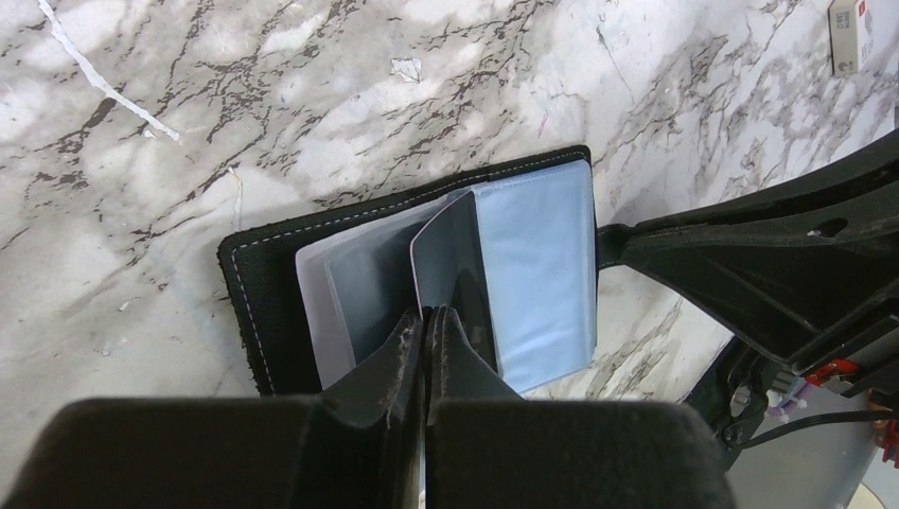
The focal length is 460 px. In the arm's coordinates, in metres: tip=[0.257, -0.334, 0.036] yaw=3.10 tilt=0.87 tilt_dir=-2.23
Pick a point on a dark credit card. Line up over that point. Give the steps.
Dark credit card: at (451, 261)
Spot straight below the gripper: (399, 302)
Error right in the picture: about 0.016 m
Error up in the picture: about 0.014 m
Picture right, in the arm's axes = (cos(yaw), sin(yaw)) = (cos(3.10), sin(3.10)) = (-0.999, 0.042)
Picture up, in the arm's axes = (-sin(yaw), cos(yaw)) = (-0.042, -0.999)
Move = error right * picture right + error up * picture up = 0.016 * (-0.999, 0.042) + 0.014 * (-0.042, -0.999) = (-0.017, -0.013) m
Target = tip + move = (0.257, -0.334) + (-0.017, -0.013) = (0.240, -0.347) m
Distance to move = sqrt((-0.017)^2 + (-0.013)^2) = 0.021 m
Lined up before the move (within 0.02 m)? 0.021 >= 0.02, so no
